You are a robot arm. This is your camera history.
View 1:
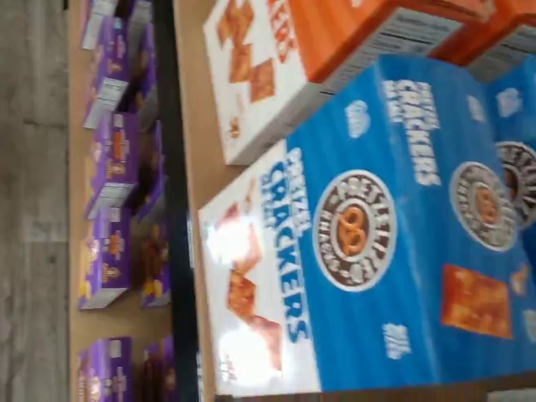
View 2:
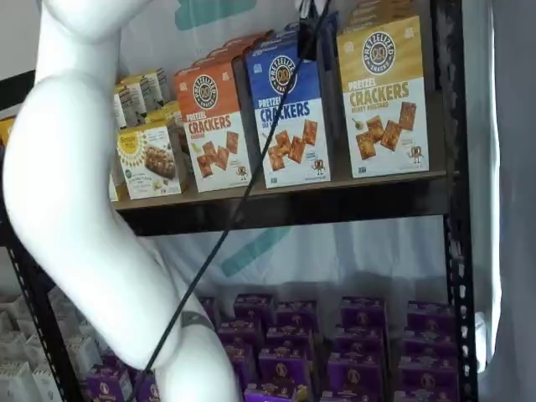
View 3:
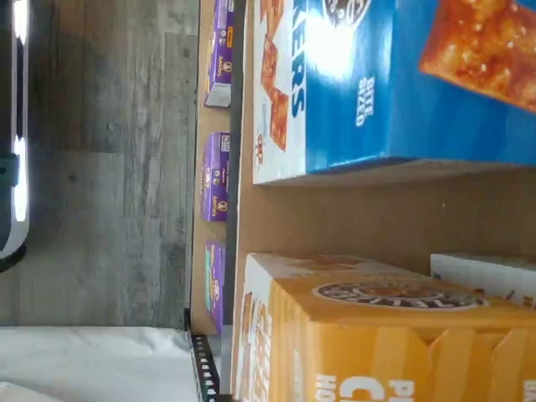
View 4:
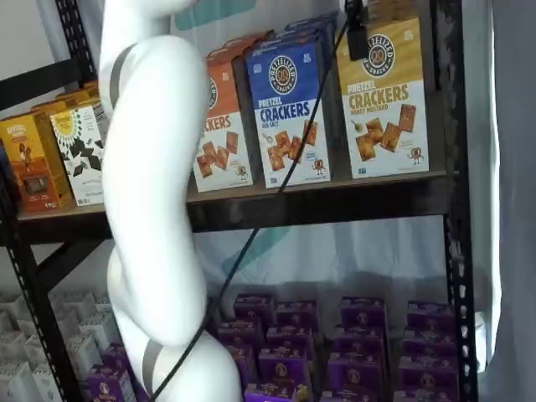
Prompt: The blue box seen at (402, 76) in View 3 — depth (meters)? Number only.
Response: 0.13

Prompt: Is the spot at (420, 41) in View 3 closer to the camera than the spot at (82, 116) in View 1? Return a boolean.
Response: True

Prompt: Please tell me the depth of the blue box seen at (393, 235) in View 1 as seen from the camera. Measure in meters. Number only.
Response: 0.21

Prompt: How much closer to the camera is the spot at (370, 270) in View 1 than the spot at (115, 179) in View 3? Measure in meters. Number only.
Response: 0.78

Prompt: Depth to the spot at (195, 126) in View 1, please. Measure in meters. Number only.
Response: 0.43

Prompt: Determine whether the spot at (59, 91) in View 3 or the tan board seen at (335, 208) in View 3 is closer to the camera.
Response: tan board seen at (335, 208) in View 3

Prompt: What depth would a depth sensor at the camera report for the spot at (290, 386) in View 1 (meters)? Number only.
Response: 0.28

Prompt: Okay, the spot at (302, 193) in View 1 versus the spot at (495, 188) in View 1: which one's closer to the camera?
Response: spot at (495, 188) in View 1

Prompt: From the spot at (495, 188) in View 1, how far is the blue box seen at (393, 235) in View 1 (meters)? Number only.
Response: 0.06

